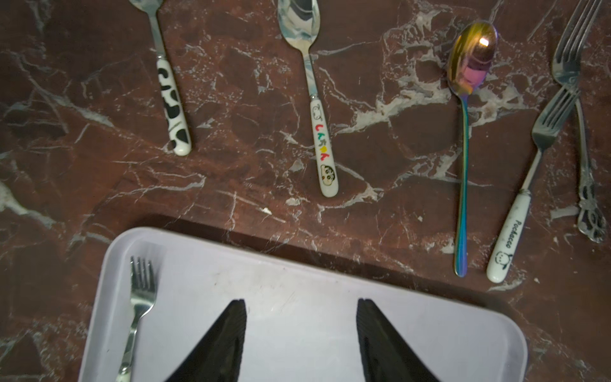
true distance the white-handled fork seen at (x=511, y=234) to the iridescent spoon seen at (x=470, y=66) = 14.5 centimeters
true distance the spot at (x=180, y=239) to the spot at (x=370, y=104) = 20.9 centimeters
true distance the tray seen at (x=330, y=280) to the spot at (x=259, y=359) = 9.5 centimeters
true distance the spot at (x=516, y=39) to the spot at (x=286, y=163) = 24.5 centimeters
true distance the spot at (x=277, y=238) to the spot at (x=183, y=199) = 9.5 centimeters
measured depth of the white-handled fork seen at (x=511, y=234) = 19.4 centimeters
